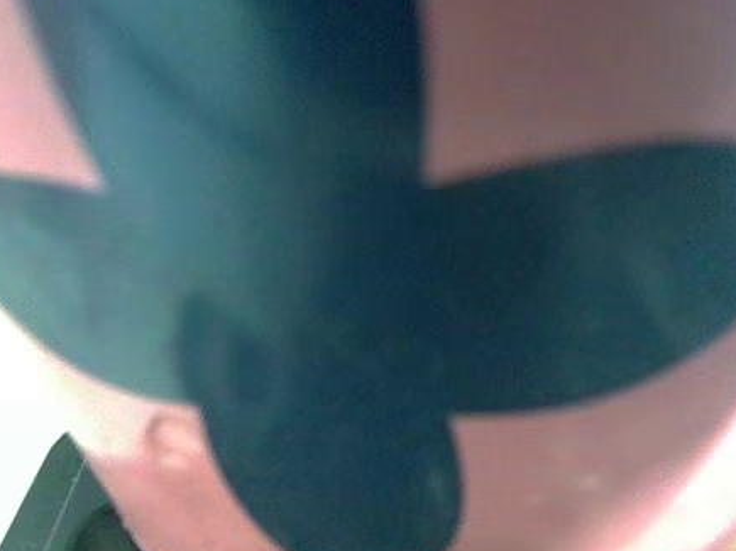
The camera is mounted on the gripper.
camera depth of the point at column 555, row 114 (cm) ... 4.0
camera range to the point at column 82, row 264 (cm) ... 4.9
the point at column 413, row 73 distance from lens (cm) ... 3.9
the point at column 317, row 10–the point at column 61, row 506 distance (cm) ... 5.0
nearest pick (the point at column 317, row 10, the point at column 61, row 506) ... point at column 317, row 10
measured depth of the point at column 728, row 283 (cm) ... 4.7
